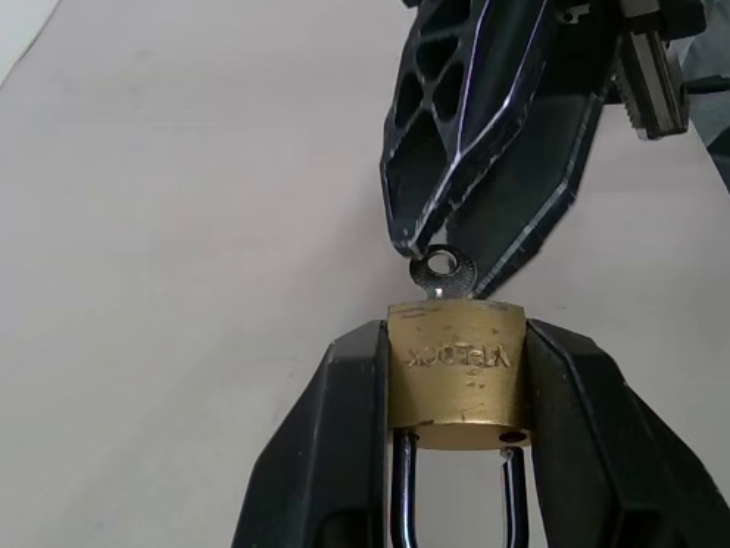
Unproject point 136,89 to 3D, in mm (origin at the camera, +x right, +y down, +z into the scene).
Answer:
(-132, -107, 349)

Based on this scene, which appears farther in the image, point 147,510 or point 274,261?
point 274,261

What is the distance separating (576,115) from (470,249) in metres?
0.037

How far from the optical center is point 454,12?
4.09 inches

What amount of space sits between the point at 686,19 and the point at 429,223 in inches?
2.79

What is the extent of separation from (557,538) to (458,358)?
0.101ft

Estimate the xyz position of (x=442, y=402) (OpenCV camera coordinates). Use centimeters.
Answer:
(1.2, 2.0, 8.9)

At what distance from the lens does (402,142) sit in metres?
0.102

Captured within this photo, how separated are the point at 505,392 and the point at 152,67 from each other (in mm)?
341

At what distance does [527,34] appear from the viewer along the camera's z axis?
0.095m

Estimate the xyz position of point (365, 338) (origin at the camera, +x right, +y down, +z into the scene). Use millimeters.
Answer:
(0, 11, 97)

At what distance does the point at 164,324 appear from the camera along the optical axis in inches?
9.62

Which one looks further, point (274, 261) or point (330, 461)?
point (274, 261)

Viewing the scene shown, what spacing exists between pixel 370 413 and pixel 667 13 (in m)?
0.100

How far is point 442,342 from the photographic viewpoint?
0.317ft

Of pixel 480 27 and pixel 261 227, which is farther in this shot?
pixel 261 227

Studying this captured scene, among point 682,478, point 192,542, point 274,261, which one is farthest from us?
point 274,261

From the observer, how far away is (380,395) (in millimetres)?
76

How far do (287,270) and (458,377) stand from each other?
0.574 ft

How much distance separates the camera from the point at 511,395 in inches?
3.58

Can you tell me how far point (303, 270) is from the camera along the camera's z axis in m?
0.258

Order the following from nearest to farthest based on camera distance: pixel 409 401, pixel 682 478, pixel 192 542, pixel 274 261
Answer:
1. pixel 682 478
2. pixel 409 401
3. pixel 192 542
4. pixel 274 261

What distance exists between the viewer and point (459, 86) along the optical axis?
0.099 m
